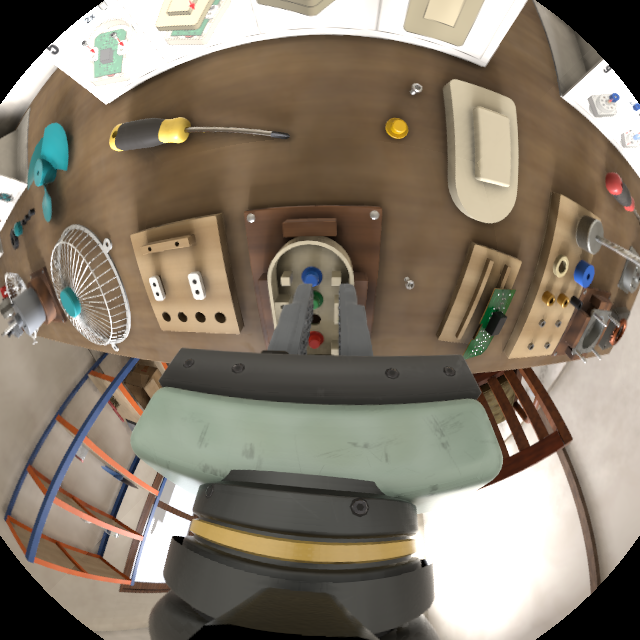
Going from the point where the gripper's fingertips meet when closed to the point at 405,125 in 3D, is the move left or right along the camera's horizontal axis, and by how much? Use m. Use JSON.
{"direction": "right", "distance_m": 0.064}

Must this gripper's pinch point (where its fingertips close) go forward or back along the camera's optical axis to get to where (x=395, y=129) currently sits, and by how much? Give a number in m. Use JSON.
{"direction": "back", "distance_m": 0.029}

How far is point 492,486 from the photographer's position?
129.6cm

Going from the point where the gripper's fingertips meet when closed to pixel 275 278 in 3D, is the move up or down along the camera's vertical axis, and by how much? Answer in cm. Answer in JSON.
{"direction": "up", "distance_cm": 2.2}

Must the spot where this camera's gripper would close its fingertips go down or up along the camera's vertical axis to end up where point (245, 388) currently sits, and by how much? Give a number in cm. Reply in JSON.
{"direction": "down", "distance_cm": 3.8}

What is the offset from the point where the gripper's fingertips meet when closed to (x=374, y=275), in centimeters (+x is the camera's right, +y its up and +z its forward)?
(4.8, 2.6, 5.2)

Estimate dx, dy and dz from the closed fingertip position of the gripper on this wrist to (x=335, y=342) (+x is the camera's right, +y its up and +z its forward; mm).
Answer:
(12, -41, 83)

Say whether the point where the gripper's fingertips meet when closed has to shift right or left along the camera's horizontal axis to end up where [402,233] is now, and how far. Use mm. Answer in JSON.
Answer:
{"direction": "right", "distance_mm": 73}

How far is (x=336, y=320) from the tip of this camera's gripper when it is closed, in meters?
0.056

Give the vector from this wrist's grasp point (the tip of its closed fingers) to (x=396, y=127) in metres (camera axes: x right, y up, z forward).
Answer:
(0.056, 0.136, -0.030)

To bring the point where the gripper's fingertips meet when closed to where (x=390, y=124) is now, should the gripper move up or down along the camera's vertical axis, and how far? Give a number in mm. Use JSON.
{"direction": "up", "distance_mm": 145}

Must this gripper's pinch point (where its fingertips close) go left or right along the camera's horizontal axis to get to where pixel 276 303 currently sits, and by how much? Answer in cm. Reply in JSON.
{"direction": "left", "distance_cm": 4.4}

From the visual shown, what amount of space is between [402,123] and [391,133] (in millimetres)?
14

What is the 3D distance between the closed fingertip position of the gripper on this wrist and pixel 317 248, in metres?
0.056

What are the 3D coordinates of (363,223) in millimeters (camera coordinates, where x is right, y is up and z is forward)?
(38, 84, 188)

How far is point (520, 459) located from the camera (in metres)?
0.525

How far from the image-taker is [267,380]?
6.9 cm

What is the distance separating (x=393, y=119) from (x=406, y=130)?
14mm

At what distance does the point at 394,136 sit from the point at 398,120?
0.053ft

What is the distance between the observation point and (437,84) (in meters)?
0.111
